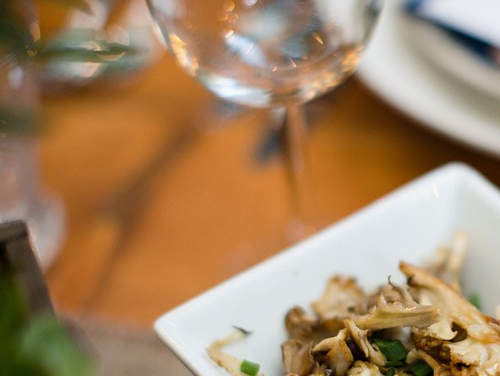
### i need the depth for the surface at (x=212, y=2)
0.527 metres.

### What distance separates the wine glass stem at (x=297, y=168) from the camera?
0.579 metres.

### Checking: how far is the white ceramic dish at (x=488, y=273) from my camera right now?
0.505 metres.

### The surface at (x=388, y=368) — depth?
0.452 metres.

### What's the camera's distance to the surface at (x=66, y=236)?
0.613 metres.

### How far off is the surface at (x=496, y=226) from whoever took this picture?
0.500 metres.

